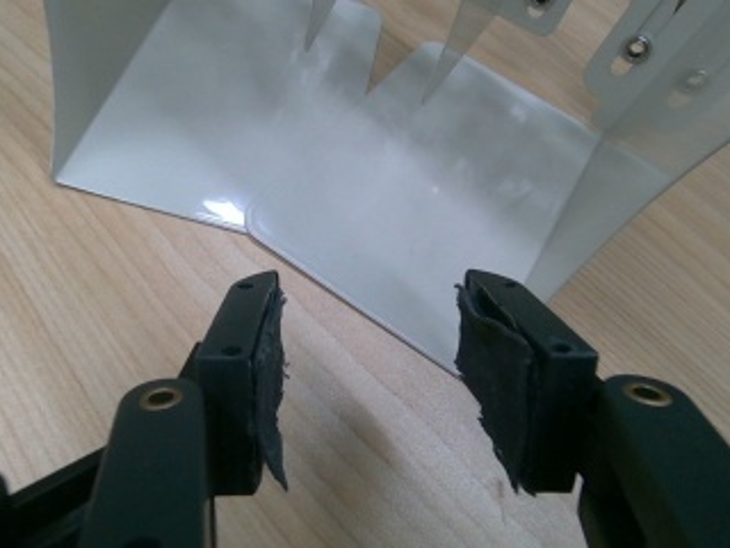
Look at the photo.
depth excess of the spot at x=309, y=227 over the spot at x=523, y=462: 8cm
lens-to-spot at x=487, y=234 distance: 17cm
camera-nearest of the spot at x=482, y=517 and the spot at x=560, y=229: the spot at x=482, y=517
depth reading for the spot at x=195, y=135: 16cm
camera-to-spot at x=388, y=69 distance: 20cm
